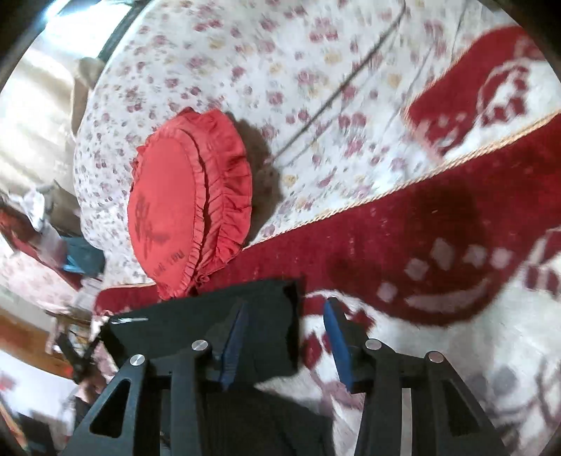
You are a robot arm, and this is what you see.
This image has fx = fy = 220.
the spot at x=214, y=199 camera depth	31.3 centimeters
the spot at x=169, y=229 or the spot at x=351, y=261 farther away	The spot at x=169, y=229
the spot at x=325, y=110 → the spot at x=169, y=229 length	32.8 centimeters
